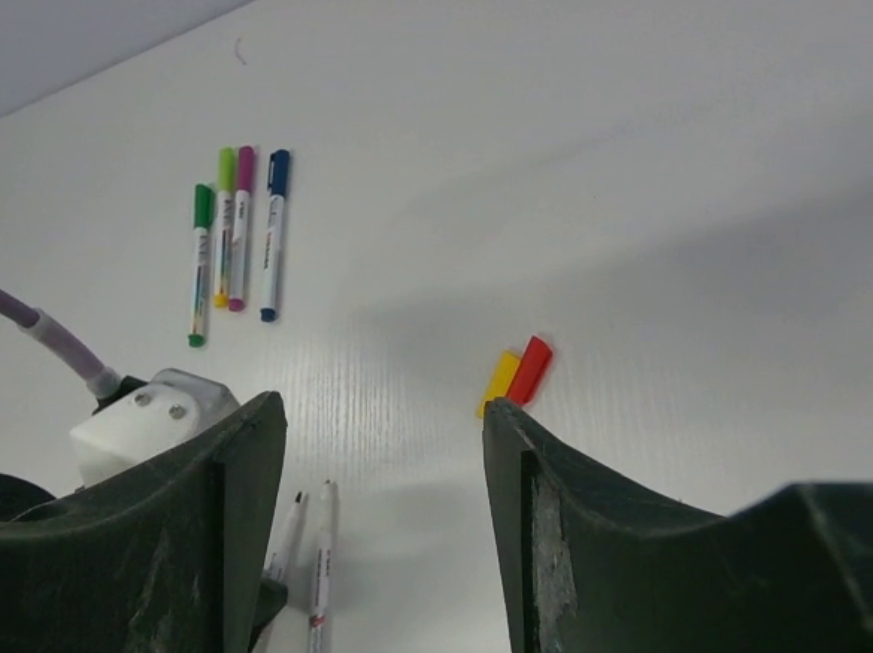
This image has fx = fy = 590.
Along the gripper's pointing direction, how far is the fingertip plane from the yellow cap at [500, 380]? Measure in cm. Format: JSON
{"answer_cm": 10.8}
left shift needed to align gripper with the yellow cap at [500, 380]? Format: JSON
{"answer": false}
